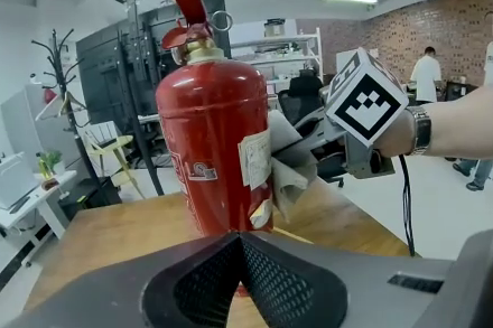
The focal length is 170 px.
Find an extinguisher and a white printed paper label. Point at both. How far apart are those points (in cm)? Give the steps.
Extinguisher: at (212, 102), depth ≈ 14.1 cm
White printed paper label: at (254, 149), depth ≈ 16.9 cm
Offset in the image plane ≈ 5.7 cm
Depth offset = 16.9 - 14.1 = 2.8 cm
Straight-line distance = √(offset in the image plane² + depth offset²) = √(5.7² + 2.8²) = 6.4 cm
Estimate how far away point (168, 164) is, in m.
1.135
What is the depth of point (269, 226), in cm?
22.5
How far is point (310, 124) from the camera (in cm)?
25.6
